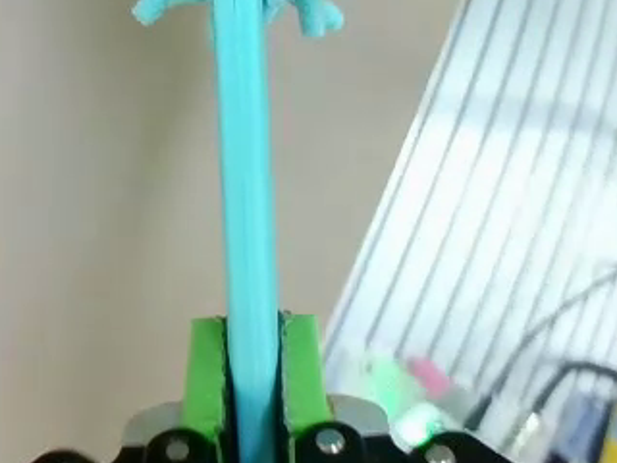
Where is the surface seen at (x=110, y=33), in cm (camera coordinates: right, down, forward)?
(-9.9, -9.9, 33.4)

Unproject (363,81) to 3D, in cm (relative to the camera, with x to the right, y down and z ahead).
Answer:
(3.2, -8.3, 38.7)

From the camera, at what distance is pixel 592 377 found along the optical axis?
649 millimetres

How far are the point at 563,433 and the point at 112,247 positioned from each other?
1.624 feet

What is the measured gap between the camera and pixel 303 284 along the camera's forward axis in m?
0.384

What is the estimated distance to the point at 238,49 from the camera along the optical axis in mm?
125

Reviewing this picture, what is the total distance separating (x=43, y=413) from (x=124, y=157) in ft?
0.463

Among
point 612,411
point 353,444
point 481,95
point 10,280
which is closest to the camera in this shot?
point 353,444

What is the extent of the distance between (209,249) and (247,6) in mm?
247

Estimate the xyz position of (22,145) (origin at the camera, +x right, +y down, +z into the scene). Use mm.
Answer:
(-141, -41, 323)

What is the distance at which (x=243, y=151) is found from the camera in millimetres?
126

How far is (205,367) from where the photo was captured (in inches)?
5.09

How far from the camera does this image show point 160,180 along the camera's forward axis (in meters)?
0.350

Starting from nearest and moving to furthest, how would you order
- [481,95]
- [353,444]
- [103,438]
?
1. [353,444]
2. [103,438]
3. [481,95]

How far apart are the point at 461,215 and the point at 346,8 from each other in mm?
254

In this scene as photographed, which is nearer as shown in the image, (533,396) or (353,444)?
(353,444)

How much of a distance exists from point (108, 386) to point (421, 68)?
0.818 feet

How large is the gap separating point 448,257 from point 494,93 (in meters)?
0.146

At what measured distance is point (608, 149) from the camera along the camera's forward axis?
2.101ft

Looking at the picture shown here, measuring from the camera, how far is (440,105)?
1.861 feet

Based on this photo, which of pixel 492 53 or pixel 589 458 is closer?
pixel 492 53

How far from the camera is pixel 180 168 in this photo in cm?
35.3

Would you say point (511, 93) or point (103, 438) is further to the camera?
point (511, 93)
